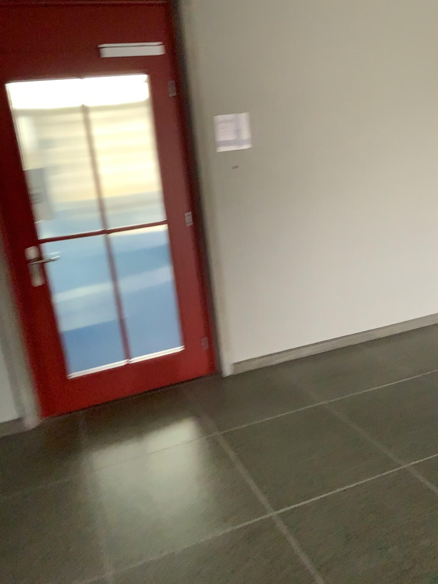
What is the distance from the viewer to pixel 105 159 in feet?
9.48

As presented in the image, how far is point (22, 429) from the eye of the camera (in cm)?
294

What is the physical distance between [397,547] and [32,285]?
2264 mm

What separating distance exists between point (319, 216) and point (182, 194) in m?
1.00

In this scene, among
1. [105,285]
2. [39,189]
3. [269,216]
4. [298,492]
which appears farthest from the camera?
[269,216]

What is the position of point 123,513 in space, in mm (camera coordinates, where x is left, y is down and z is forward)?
(412, 991, 2111)

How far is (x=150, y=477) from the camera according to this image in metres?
2.35

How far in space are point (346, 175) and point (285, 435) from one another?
187 centimetres

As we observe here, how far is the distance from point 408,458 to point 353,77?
2438 mm

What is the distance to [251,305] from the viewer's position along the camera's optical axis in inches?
132

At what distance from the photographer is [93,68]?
9.01ft

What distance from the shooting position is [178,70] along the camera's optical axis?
2898 millimetres

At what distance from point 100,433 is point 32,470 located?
42 cm

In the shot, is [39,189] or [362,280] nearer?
[39,189]

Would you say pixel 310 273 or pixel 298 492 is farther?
pixel 310 273

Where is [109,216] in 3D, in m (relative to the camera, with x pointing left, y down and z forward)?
(0.66, -0.42, 2.97)

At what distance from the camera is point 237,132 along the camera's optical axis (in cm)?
305

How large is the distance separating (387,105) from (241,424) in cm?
241

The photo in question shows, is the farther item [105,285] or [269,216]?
[269,216]

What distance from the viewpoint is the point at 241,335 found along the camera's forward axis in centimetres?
338

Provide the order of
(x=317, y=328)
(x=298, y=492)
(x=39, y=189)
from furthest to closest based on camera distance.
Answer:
(x=317, y=328), (x=39, y=189), (x=298, y=492)

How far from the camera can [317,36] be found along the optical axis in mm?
3104

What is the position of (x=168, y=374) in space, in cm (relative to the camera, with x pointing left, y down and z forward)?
(33, 60, 329)
